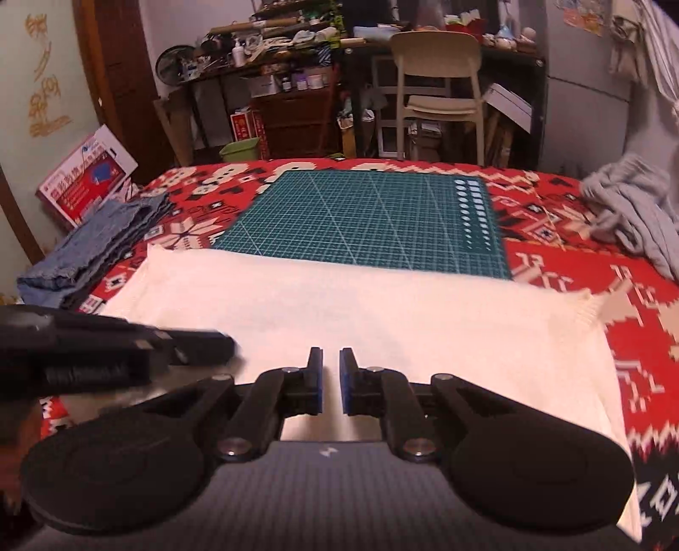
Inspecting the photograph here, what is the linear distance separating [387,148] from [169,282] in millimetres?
1849

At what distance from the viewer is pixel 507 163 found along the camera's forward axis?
1410 mm

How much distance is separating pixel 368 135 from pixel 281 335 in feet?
5.565

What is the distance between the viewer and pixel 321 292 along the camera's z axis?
0.232m

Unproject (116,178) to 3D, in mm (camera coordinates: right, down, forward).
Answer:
(-1109, -529, 1335)

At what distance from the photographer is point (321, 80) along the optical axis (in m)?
1.534

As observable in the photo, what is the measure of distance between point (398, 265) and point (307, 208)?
15.1 centimetres

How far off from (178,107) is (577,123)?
282.4 cm

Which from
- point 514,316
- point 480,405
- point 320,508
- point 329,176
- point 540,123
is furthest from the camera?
point 540,123

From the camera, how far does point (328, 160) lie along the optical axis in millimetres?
504

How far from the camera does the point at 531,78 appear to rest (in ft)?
3.533

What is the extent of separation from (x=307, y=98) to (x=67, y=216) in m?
1.406

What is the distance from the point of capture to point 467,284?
0.217m

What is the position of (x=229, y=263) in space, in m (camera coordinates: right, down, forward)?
(-0.088, -0.013, 0.275)

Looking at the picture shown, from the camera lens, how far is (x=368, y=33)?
1.153 metres

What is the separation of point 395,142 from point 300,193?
162.9 centimetres

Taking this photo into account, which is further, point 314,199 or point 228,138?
point 228,138

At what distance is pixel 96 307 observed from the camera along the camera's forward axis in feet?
0.915

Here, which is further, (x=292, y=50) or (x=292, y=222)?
(x=292, y=50)

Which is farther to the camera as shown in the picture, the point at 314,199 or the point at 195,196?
the point at 195,196

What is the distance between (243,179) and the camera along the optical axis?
1.609ft

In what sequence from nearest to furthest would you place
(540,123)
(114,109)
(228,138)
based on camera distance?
(540,123)
(114,109)
(228,138)

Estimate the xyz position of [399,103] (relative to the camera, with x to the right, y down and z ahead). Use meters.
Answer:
(0.289, -0.694, 1.090)
